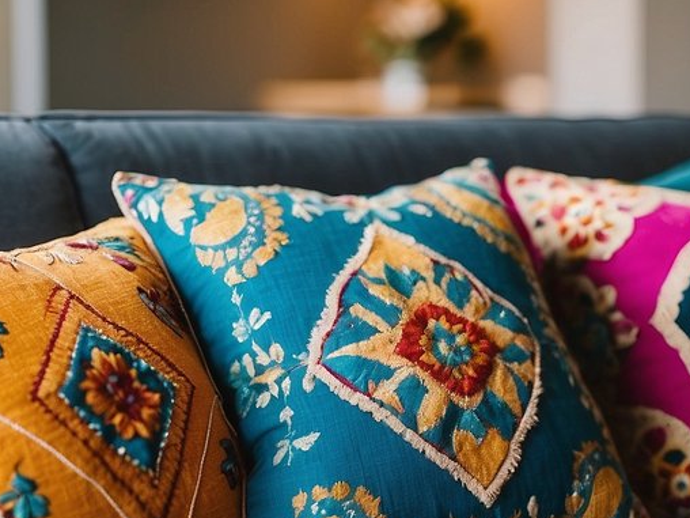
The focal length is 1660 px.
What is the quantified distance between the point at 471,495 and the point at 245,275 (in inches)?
10.9

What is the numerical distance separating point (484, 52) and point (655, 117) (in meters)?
3.29

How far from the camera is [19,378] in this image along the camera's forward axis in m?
1.26

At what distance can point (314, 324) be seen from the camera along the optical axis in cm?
144

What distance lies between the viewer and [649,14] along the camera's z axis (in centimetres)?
517

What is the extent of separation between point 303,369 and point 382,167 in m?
0.67

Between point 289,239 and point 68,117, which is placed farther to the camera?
point 68,117

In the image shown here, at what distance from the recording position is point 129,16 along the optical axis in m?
5.24

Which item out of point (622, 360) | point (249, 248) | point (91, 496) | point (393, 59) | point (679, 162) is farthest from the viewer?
point (393, 59)

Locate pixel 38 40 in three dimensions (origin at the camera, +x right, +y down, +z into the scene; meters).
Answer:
(-0.91, -0.65, 4.97)

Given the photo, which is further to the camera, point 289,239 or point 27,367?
point 289,239

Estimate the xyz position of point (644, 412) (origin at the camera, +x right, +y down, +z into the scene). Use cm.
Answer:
(32, 16, 177)

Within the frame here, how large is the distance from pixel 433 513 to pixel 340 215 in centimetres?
31

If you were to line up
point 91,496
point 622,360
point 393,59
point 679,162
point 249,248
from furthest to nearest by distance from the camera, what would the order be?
point 393,59 → point 679,162 → point 622,360 → point 249,248 → point 91,496

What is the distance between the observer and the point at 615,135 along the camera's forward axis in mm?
2394

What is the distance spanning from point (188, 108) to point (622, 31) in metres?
1.40

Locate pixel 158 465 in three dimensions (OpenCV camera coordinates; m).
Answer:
(-0.15, 0.16, 1.30)

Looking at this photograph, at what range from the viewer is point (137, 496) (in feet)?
4.17

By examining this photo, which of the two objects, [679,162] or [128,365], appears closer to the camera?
[128,365]

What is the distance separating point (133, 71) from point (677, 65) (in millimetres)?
1713

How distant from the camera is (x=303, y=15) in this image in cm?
587

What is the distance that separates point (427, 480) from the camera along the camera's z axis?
1.40 meters

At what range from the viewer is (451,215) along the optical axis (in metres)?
1.63
